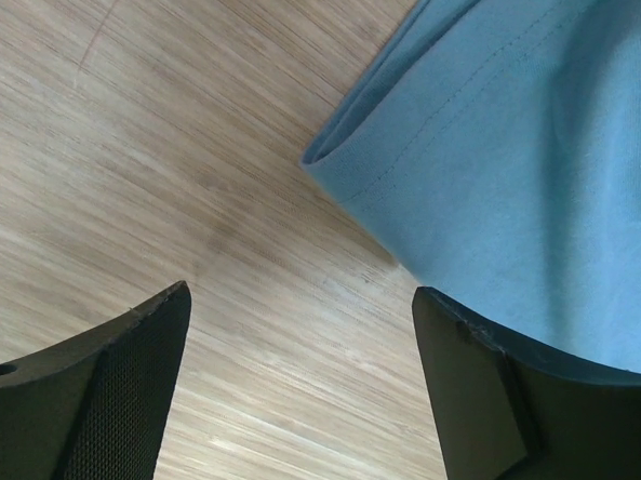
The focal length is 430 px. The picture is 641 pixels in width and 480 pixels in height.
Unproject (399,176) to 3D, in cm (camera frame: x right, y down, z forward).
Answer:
(2.7, -2.2, 14.5)

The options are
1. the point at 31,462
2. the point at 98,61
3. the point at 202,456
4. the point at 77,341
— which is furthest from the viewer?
the point at 202,456

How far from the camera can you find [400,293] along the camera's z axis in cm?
17.1

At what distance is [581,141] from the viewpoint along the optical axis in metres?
0.153

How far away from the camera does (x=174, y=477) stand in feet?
0.630

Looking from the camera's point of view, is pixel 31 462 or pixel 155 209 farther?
pixel 155 209

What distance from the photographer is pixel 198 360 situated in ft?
0.556

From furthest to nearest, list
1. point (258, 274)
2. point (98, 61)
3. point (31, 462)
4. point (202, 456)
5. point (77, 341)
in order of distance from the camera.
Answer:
1. point (202, 456)
2. point (258, 274)
3. point (98, 61)
4. point (77, 341)
5. point (31, 462)

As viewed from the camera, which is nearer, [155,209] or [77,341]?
[77,341]

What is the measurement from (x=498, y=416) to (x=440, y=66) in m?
0.106

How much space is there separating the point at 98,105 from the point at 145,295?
0.068 metres

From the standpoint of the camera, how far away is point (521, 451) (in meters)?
0.078

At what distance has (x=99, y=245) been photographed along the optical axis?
14.6 cm

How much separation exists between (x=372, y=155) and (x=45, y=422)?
0.111 metres

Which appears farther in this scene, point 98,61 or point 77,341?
point 98,61

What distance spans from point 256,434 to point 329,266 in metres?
0.088

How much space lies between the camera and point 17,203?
0.450 feet

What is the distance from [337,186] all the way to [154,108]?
0.063 metres

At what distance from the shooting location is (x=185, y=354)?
0.168 metres

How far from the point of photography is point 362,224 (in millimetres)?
152

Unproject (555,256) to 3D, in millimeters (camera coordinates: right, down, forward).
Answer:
(96, 7, 173)

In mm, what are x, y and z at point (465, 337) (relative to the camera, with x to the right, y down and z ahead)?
(36, 24, 105)

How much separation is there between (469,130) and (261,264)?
0.088 m
